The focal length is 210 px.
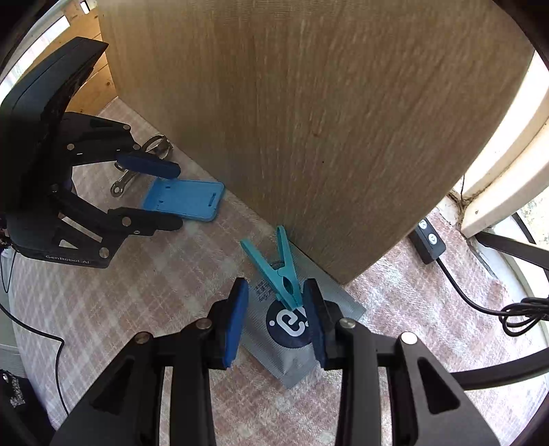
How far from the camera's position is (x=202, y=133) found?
13.6 cm

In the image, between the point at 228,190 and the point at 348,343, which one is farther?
the point at 228,190

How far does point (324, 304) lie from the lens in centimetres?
9.1

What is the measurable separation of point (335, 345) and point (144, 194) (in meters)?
0.208

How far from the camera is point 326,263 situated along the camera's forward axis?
0.429 feet

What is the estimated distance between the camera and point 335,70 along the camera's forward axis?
0.048m

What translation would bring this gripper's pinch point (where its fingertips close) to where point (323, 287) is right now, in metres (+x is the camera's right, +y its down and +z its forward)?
(0.031, 0.003, 0.004)

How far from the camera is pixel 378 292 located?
0.130 metres

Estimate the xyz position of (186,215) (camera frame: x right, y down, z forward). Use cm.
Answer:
(-7.3, -1.0, 16.3)

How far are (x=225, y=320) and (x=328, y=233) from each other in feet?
0.217

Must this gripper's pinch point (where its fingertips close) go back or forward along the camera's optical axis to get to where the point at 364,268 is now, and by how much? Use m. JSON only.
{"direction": "back", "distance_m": 0.026}

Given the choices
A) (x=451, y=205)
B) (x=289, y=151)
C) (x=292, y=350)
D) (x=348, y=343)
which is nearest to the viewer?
(x=348, y=343)

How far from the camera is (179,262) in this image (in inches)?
6.01

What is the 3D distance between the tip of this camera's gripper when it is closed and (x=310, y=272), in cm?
2.5

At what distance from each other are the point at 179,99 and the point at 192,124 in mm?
24

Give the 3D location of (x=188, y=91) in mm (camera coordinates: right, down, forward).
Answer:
(-57, -90, 109)

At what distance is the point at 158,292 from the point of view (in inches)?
5.71

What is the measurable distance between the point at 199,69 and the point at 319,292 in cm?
13.6

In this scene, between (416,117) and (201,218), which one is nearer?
(416,117)

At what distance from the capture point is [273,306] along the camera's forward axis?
12.8 centimetres

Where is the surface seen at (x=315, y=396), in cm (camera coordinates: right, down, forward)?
(2.8, 11.4, 10.8)

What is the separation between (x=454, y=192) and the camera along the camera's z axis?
138 millimetres

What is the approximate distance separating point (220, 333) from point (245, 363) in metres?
0.070

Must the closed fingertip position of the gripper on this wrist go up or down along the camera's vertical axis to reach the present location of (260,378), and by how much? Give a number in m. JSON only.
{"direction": "down", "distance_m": 0.065}

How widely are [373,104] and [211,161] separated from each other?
0.135 meters

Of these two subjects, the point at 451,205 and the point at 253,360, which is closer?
the point at 253,360

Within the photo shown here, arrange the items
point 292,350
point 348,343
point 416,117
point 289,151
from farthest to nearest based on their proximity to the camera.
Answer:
point 292,350, point 289,151, point 348,343, point 416,117
